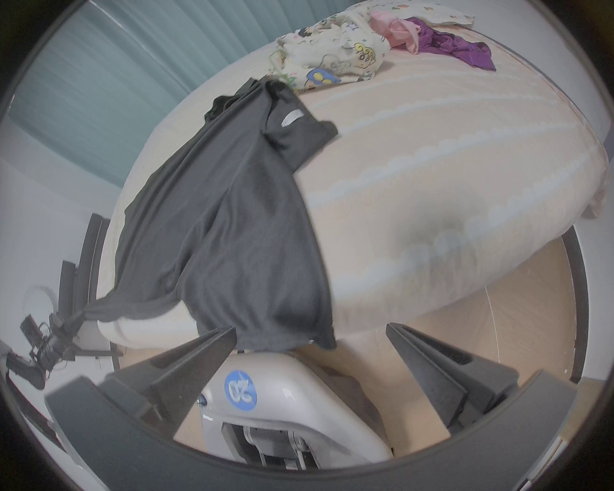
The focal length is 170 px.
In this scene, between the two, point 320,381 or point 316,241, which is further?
point 320,381

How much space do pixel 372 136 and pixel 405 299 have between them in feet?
0.506

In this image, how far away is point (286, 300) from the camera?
0.126 meters

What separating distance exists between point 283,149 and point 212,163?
13.1 cm

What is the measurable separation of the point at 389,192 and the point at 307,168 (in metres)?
0.082

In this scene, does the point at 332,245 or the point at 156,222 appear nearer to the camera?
the point at 332,245

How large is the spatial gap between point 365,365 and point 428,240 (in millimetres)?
497

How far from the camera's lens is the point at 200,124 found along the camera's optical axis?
12.59 inches

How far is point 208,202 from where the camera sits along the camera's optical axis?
0.617ft

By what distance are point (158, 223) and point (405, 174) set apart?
0.355 m

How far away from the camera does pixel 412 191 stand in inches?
4.57

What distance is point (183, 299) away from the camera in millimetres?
154

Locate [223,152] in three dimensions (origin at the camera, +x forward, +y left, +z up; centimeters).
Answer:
(21.7, 12.8, 14.3)

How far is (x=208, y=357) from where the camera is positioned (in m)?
0.061

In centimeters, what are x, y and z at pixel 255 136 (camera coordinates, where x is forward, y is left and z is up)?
(20.2, 7.2, 15.4)

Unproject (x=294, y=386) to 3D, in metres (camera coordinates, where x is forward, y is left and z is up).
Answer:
(0.258, 0.024, -0.269)

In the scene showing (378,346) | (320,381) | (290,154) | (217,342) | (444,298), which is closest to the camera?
(217,342)

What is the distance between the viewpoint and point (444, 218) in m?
0.103

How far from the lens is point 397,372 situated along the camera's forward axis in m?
0.386

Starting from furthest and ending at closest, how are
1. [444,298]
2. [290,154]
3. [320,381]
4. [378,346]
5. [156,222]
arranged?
[378,346] > [320,381] > [156,222] > [290,154] > [444,298]

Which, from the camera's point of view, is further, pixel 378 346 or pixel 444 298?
pixel 378 346

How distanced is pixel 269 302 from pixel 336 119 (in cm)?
21.2

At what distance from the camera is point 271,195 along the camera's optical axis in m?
0.146
